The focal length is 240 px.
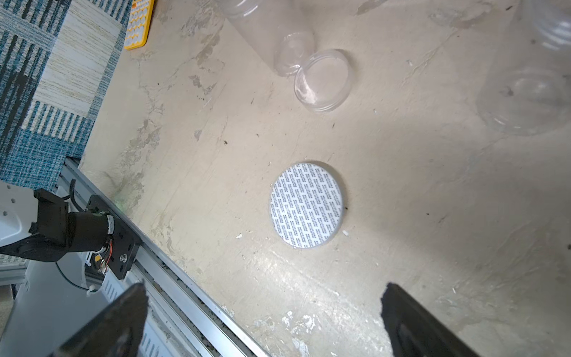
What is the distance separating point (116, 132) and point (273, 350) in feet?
1.624

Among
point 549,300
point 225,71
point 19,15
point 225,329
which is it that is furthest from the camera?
point 19,15

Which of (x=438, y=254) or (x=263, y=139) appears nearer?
(x=438, y=254)

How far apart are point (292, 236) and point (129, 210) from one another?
13.05 inches

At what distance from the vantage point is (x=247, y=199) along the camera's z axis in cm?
30.6

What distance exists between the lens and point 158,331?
33.7cm

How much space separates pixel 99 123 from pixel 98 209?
20.6 centimetres

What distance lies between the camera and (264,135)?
1.017ft

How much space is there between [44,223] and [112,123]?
25.2 cm

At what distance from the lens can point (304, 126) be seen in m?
0.287

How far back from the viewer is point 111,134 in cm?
49.8

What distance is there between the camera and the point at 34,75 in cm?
49.2

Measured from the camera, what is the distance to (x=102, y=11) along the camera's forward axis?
550mm

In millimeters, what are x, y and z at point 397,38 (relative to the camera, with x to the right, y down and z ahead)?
(115, -136, 253)

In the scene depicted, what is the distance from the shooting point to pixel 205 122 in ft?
1.196

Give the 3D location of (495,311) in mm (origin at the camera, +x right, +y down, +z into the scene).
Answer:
(150, 89, 192)

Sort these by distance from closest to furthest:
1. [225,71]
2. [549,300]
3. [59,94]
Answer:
[549,300] < [225,71] < [59,94]

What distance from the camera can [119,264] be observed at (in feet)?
1.283

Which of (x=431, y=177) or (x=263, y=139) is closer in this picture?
(x=431, y=177)

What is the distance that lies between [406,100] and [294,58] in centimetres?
12.8

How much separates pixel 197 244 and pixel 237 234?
71mm

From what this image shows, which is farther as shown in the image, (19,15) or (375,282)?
(19,15)

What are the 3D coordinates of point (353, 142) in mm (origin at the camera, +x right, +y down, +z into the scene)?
(70, -36, 257)
